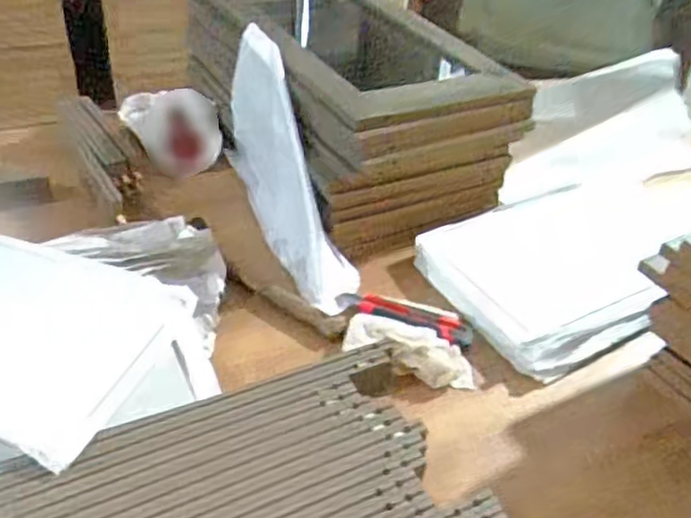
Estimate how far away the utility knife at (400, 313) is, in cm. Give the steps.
Edges: (343, 296), (472, 339)
Real span across the line of sight ≈ 16.3 cm
Apparent span = √((472 - 343)² + (339 - 296)²) = 136 px
Focal length ≈ 660 px
Depth = focal length · real span / apparent span = 660 · 16.3 / 136 = 79.1 cm
